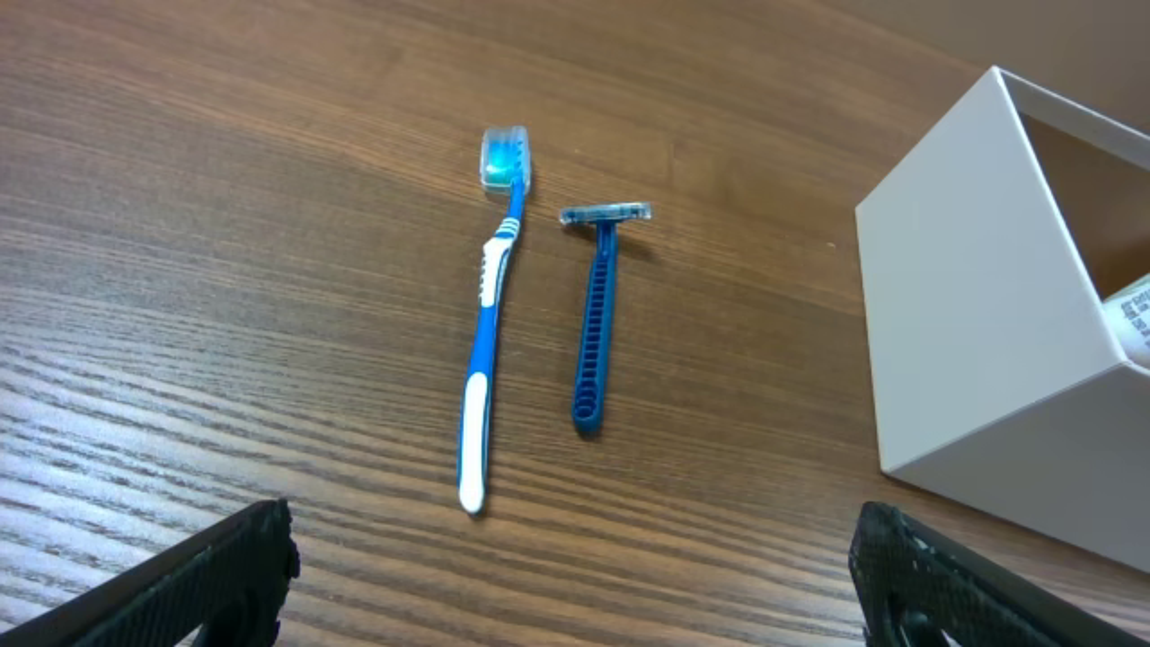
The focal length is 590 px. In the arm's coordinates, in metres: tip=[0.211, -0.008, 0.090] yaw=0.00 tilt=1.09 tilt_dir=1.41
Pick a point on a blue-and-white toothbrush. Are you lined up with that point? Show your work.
Blue-and-white toothbrush: at (505, 160)
Where the gripper would land if lowered vertically: (472, 623)
Gap right in the image ≈ -0.008 m, ignoring height (the point only appears right of the landing spot because of the viewpoint)
Gap up in the image ≈ 0.199 m
Image right, in the arm's axes = (cos(yaw), sin(yaw)) = (cos(0.00), sin(0.00)) = (1.000, 0.000)
Image up, in the arm's axes = (-sin(yaw), cos(yaw)) = (0.000, 1.000)
Move = gap right × image right + gap up × image up = -0.008 × (1.000, 0.000) + 0.199 × (0.000, 1.000) = (-0.008, 0.199) m
Goal = tip + move = (0.211, -0.008) + (-0.008, 0.199) = (0.203, 0.191) m
Distance to move = √((-0.008)² + 0.199²) = 0.199 m
Lined up (within 0.02 m)? 0.199 ≥ 0.02, so no
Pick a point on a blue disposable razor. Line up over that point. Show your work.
Blue disposable razor: at (604, 216)
Where the gripper would land if lowered vertically: (472, 623)
Gap right in the image ≈ 0.041 m
Gap up in the image ≈ 0.173 m
Image right, in the arm's axes = (cos(yaw), sin(yaw)) = (cos(0.00), sin(0.00)) = (1.000, 0.000)
Image up, in the arm's axes = (-sin(yaw), cos(yaw)) = (0.000, 1.000)
Move = gap right × image right + gap up × image up = 0.041 × (1.000, 0.000) + 0.173 × (0.000, 1.000) = (0.041, 0.173) m
Goal = tip + move = (0.211, -0.008) + (0.041, 0.173) = (0.252, 0.165) m
Distance to move = √(0.041² + 0.173²) = 0.178 m
Lined up before moving (within 0.02 m)? 0.178 ≥ 0.02, so no
